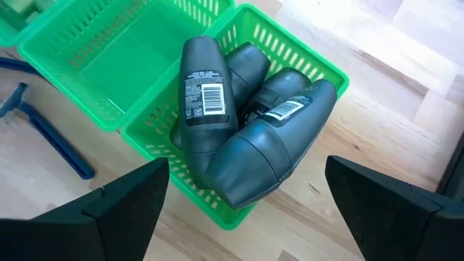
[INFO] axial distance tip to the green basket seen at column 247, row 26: 13.6 cm
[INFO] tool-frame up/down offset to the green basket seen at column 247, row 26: 6.9 cm up
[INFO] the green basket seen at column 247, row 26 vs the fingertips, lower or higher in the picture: higher
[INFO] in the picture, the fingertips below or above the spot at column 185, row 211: above
